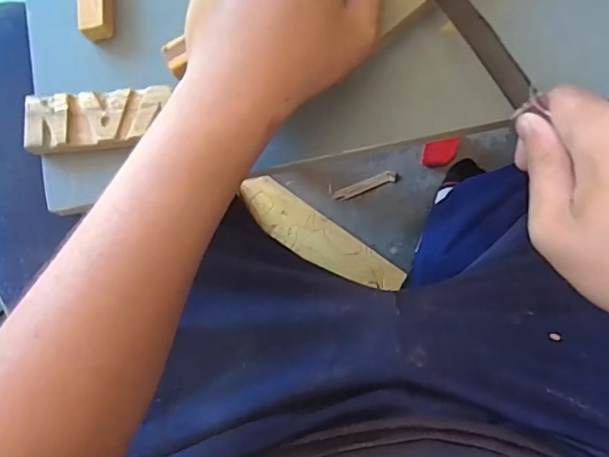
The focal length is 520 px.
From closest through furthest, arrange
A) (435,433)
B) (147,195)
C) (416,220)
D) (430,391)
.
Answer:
1. (147,195)
2. (435,433)
3. (430,391)
4. (416,220)

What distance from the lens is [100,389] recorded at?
230 mm

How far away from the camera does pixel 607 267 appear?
8.69 inches

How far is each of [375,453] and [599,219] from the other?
0.176 meters

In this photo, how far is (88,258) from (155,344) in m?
0.054

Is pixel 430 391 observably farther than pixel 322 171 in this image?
No

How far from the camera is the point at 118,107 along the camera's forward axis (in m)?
0.301

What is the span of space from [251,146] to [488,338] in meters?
0.219

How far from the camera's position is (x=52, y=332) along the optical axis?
21.6 centimetres

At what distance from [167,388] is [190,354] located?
26 mm

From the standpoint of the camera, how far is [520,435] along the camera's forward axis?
1.050 feet

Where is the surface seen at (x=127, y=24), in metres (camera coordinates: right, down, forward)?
(-0.115, -0.132, 0.328)

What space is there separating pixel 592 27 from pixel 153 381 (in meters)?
0.319

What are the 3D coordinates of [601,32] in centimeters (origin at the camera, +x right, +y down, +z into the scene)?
(17.5, -11.6, 30.7)

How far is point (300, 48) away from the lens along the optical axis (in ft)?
0.788

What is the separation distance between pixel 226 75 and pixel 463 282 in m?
0.242

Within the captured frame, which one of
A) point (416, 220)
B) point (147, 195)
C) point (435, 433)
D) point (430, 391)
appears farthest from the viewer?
point (416, 220)

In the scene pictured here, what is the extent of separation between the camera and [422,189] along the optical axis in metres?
0.768

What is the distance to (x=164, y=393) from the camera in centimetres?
34.4

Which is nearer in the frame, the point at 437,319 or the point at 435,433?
the point at 435,433

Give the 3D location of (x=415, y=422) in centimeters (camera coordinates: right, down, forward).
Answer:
(6.6, 11.5, 31.2)

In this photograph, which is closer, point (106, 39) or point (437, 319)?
point (106, 39)

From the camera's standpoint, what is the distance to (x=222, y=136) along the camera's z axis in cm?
23.5
